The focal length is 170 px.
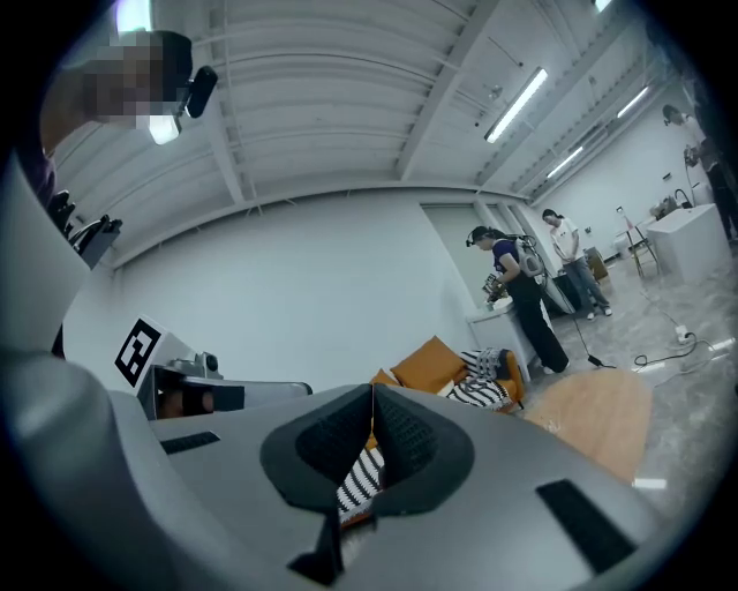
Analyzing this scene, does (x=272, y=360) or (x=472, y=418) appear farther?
(x=272, y=360)

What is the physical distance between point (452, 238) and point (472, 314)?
128.7 cm

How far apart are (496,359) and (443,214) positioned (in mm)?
2421

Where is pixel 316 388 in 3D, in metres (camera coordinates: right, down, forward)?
(-0.450, 0.715, 1.253)

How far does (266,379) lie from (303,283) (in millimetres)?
864

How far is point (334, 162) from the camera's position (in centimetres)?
161.0

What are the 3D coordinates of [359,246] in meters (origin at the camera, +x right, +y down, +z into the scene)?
(-0.145, -0.545, 1.757)

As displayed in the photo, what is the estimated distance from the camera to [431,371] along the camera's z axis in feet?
4.308

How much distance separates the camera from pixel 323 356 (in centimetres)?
134.6

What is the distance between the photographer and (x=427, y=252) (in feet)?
6.487

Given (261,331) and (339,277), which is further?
(339,277)

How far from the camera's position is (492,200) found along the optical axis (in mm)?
3009

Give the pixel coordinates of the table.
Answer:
(594, 417)

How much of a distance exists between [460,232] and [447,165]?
43.04 inches

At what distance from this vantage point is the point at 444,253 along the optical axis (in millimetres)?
2056

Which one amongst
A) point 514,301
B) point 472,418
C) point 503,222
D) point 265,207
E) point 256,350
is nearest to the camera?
point 472,418

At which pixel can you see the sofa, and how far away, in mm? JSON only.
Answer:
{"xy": [456, 373], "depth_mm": 1291}

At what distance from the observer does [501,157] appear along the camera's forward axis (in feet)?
6.750

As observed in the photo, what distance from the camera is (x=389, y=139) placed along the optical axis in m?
1.537
